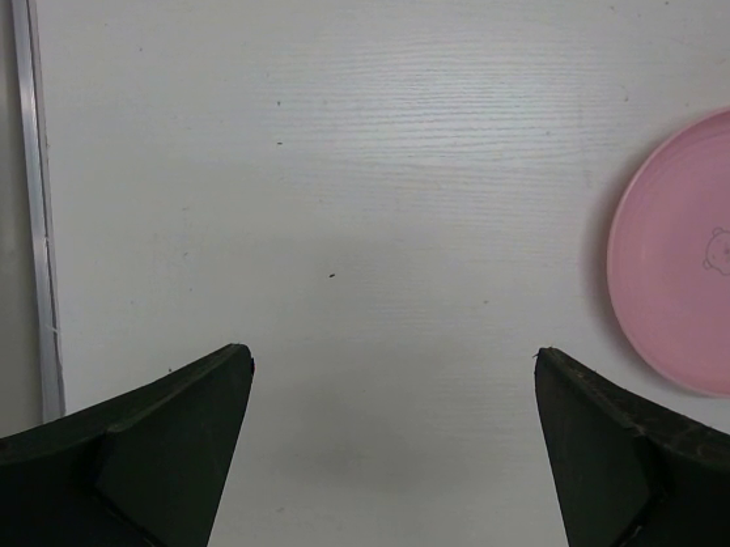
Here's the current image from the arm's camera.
If the gripper moves 12 inches in the direction it points, is it still short of the pink plate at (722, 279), or not? Return JSON.
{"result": false}
If the gripper moves 7 inches in the direction it points, is it still short of the metal strip, or not? Return JSON.
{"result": true}
Tell me the sideways distance I'd have to cover to line up with the metal strip. (in inches) Return JSON. Positive means right.
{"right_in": -9.8}
